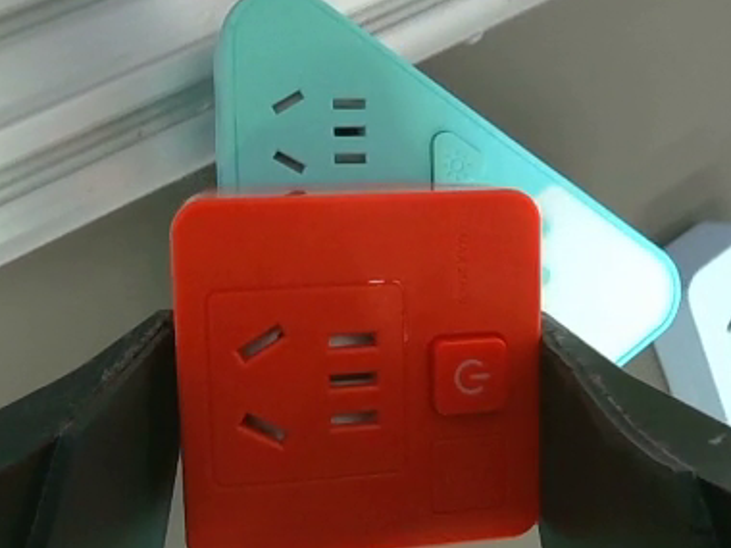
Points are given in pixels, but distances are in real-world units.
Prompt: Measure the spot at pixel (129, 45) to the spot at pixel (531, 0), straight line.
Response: Around 4.9 inches, point to point.

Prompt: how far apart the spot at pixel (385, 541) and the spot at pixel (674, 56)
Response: 8.2 inches or so.

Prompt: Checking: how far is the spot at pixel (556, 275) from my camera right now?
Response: About 7.0 inches from the camera.

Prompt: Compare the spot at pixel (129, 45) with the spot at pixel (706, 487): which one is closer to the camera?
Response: the spot at pixel (706, 487)

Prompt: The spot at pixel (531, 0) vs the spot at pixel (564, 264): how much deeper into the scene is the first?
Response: Roughly 2.2 inches.

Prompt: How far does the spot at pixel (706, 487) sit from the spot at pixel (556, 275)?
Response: I'd say 4.4 inches.

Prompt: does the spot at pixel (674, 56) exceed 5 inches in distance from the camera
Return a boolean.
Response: true

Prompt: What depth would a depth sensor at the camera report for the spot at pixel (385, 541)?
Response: Estimated at 4.9 inches.

